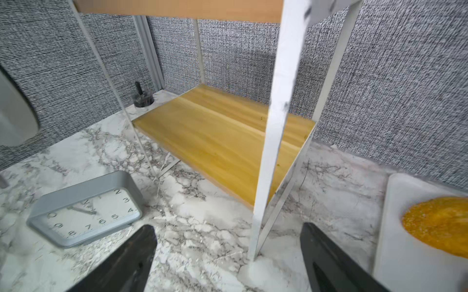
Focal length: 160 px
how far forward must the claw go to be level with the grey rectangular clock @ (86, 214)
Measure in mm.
About 145mm.
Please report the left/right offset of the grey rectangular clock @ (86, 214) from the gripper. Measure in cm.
Left: 26.0cm.
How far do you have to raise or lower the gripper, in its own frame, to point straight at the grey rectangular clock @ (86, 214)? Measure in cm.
Down: 15.6cm.
